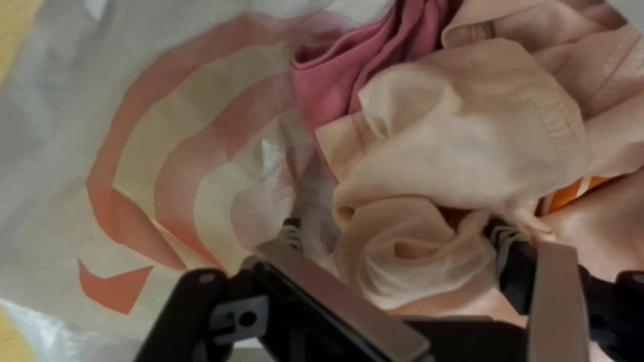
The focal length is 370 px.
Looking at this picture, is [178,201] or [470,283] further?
[178,201]

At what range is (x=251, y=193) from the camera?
21.2cm

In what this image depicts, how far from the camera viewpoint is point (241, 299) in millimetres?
109

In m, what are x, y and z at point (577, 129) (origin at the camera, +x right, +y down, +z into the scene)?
(0.086, -0.018, 0.126)

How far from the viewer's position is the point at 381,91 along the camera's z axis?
141 mm

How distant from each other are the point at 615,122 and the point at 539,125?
0.03 metres

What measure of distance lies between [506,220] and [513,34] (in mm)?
75

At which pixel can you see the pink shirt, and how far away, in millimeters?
[346, 76], 162 millimeters

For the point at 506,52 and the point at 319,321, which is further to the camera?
the point at 506,52

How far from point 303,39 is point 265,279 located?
0.10 meters

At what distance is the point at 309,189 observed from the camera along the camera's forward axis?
0.750 ft

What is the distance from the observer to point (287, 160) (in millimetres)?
201

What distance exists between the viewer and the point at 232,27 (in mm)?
142

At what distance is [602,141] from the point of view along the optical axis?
0.423 ft

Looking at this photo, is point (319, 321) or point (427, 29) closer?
point (319, 321)

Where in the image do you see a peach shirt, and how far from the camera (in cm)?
(453,136), 12.9 cm

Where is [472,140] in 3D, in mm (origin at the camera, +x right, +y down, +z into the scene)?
(52, -15, 129)

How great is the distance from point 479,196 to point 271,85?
0.340ft

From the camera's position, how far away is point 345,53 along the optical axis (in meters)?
0.15
